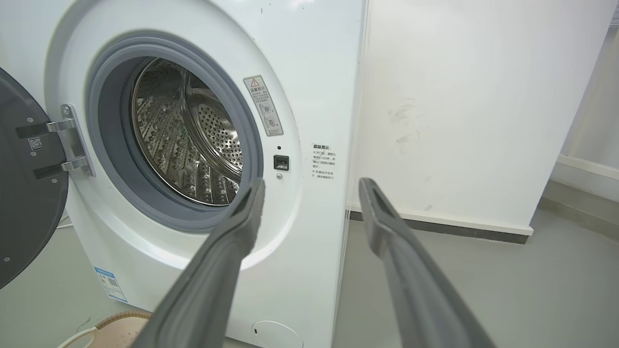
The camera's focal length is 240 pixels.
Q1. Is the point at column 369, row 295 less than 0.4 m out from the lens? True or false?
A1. false

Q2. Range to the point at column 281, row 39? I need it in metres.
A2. The depth at the point at column 281, row 39 is 0.267 m.

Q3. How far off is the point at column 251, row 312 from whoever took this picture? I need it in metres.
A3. Measured from the camera, the point at column 251, row 312 is 0.487 m away.

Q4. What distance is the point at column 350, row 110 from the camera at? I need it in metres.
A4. Looking through the camera, the point at column 350, row 110 is about 0.280 m away.

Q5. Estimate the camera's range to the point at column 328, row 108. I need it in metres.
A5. The point at column 328, row 108 sits 0.285 m from the camera.

